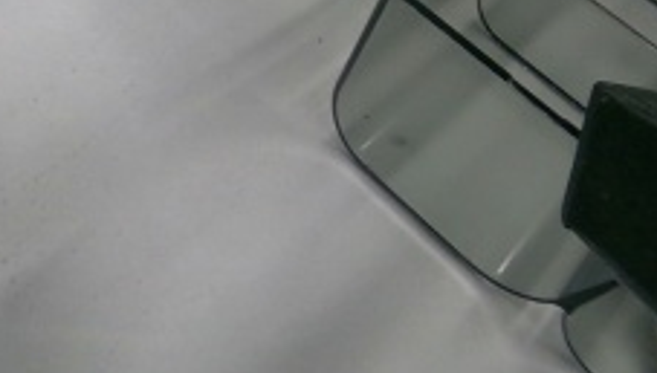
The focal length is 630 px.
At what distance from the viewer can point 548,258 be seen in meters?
0.145

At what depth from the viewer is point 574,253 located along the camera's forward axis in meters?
0.149

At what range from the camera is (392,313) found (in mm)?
128

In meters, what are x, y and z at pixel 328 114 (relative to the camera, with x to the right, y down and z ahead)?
(-0.001, -0.017, 0.145)

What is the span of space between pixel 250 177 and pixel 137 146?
0.024 m

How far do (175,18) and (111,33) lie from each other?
0.052 ft

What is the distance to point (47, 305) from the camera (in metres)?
0.105

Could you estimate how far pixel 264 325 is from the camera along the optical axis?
11.7 cm

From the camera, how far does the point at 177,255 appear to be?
117mm

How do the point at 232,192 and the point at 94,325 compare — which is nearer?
the point at 94,325

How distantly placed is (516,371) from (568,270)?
0.089 feet

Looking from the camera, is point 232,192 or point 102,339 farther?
point 232,192

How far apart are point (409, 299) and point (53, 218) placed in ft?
0.234

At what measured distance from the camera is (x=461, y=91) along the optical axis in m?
0.154

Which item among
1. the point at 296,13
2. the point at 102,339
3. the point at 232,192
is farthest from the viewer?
the point at 296,13

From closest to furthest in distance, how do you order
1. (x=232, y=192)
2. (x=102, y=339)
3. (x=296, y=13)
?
(x=102, y=339)
(x=232, y=192)
(x=296, y=13)

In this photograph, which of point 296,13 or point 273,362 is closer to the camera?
point 273,362

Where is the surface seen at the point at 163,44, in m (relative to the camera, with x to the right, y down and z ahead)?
(-0.038, -0.033, 0.138)

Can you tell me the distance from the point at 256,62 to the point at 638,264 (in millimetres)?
91

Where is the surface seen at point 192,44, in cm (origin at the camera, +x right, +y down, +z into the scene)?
(-3.2, -3.3, 14.1)

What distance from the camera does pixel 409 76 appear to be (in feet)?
0.451

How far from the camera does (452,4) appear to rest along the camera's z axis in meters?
0.176
